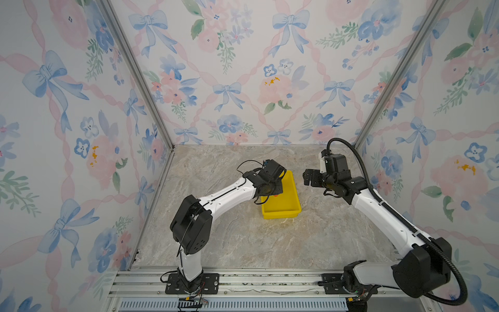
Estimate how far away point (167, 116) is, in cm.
109.2
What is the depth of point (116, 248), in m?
0.769
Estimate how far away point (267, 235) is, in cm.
87.7
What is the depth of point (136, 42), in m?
0.806
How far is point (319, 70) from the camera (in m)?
0.903
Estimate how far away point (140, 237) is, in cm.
91.8
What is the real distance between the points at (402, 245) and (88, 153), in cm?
90.9
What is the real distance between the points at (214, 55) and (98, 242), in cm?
85.4
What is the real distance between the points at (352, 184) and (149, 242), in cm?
85.3
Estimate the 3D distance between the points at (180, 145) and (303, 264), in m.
0.966
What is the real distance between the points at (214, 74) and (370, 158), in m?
0.964
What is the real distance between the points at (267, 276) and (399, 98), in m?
0.993
